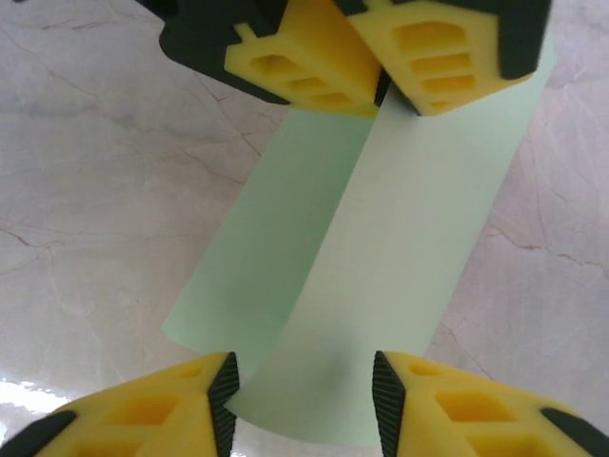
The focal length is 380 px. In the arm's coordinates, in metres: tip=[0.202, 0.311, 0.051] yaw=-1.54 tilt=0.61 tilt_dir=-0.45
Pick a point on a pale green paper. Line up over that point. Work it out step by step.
Pale green paper: pixel (235, 304)
Where the gripper would land: (269, 338)
Gap right in the picture ~ -0.012 m
Gap up in the picture ~ 0.012 m
Picture right, in the arm's axes = (cos(yaw), sin(yaw)) = (cos(-1.54), sin(-1.54)) = (0.031, -1.000)
Picture up, in the arm's axes = (-sin(yaw), cos(yaw)) = (1.000, 0.031)
Move = gap right * picture right + gap up * picture up = -0.012 * (0.031, -1.000) + 0.012 * (1.000, 0.031) = (0.012, 0.012) m
Target = tip + move = (0.202, 0.311) + (0.012, 0.012) = (0.214, 0.323) m
Length of the move = sqrt(0.012**2 + 0.012**2) = 0.017 m
Lined up to begin with (within 0.02 m)? 0.017 < 0.02, so yes
